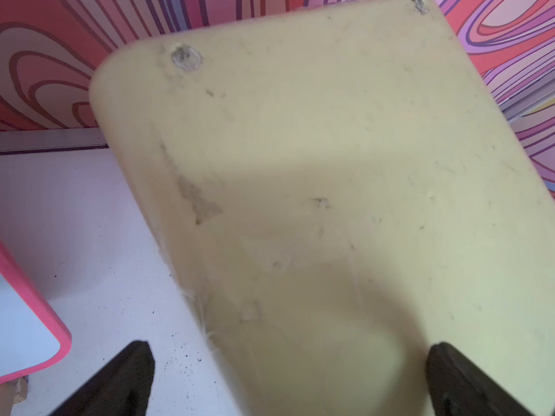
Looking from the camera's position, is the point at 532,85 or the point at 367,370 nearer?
the point at 367,370

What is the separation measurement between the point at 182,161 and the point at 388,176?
7.8 centimetres

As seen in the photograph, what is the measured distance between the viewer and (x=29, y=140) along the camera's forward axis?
0.993 feet

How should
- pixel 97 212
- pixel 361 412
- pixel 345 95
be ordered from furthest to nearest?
pixel 97 212 → pixel 345 95 → pixel 361 412

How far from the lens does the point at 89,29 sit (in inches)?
9.03

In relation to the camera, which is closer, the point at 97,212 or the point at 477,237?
the point at 477,237

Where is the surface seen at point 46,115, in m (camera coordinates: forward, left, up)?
(0.293, 0.230, 0.088)

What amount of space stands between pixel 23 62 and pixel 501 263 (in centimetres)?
35.8

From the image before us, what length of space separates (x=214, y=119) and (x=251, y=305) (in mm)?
60

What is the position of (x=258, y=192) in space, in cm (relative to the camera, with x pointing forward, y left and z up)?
(9.5, 0.6, 0.5)

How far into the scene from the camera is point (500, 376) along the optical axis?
0.341 ft

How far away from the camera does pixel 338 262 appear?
94 mm

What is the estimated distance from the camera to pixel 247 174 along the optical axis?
9.6 cm

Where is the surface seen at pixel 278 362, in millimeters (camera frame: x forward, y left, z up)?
(83, -1, -43)

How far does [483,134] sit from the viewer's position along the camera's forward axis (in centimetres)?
14.0

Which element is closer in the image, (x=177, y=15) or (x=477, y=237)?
(x=477, y=237)

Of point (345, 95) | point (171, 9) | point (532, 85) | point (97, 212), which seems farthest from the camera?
point (532, 85)

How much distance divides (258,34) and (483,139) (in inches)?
4.85

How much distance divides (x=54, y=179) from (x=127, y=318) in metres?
0.145

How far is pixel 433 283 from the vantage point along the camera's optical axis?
103 mm

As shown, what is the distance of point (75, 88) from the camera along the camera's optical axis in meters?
0.276

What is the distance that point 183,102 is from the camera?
0.097 meters

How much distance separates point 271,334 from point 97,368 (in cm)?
24.6
